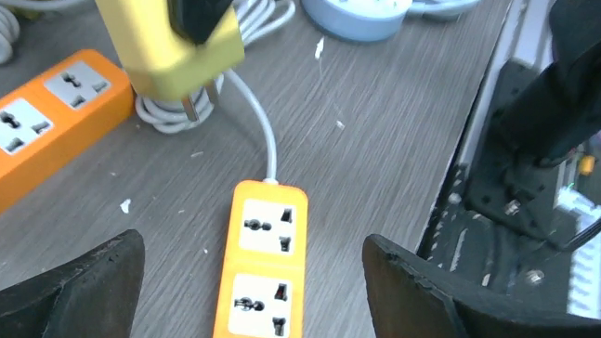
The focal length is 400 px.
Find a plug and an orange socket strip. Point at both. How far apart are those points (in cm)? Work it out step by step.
Plug: pixel (163, 42), depth ≈ 12.6 cm
Orange socket strip: pixel (263, 282), depth ≈ 23.1 cm
Offset across the image ≈ 10.4 cm
Depth offset = 23.1 - 12.6 = 10.5 cm
Total distance = √(offset across the image² + depth offset²) = √(10.4² + 10.5²) = 14.8 cm
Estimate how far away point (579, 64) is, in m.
0.257
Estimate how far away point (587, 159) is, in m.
0.369
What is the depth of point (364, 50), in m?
0.390
